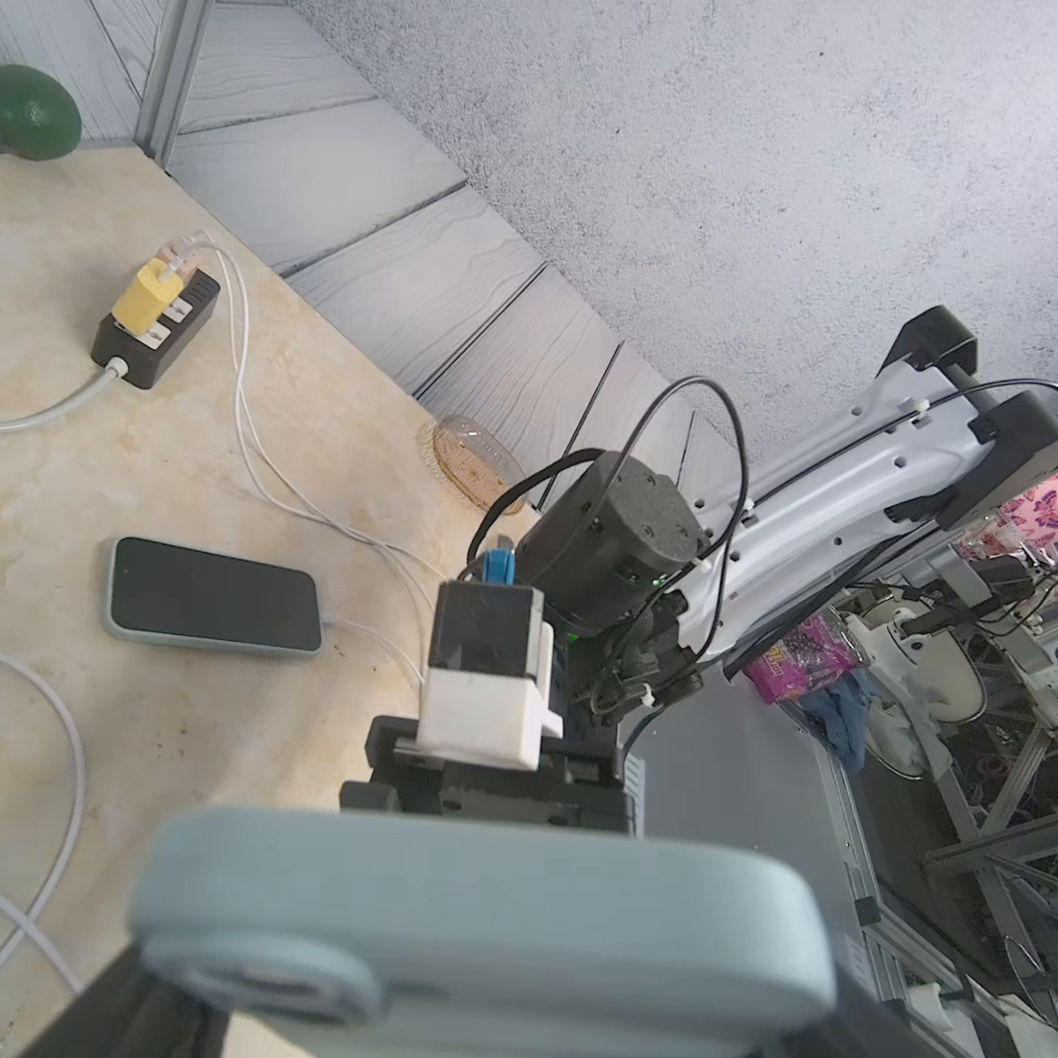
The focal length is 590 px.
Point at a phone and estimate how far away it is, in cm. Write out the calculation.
Location: (182, 597)
Edge pixels: (106, 584), (320, 620)
Size in pixels = √((320 − 106)² + (620 − 584)²) = 217 px
Actual size ≈ 14.5 cm
Distance from the camera = focal length × actual size / size in pixels = 590 × 14.5 / 217 = 39.4 cm
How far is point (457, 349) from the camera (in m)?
0.77
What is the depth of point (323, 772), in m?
0.40
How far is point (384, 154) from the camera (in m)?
0.69
